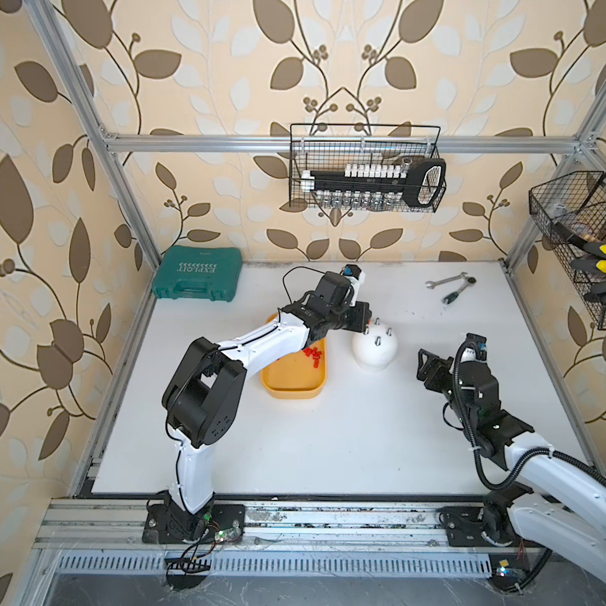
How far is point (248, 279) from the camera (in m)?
1.188
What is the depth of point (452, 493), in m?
0.793
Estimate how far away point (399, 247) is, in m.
1.224
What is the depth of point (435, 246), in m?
1.219
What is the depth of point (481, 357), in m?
0.720
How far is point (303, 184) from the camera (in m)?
0.845
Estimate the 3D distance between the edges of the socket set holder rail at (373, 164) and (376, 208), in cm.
10.8
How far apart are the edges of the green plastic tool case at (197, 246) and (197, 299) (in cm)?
20.1
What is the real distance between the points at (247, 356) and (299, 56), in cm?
66.7
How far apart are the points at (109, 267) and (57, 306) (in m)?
0.203
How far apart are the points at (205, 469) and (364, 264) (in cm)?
82.1
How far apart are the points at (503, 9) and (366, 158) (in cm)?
38.5
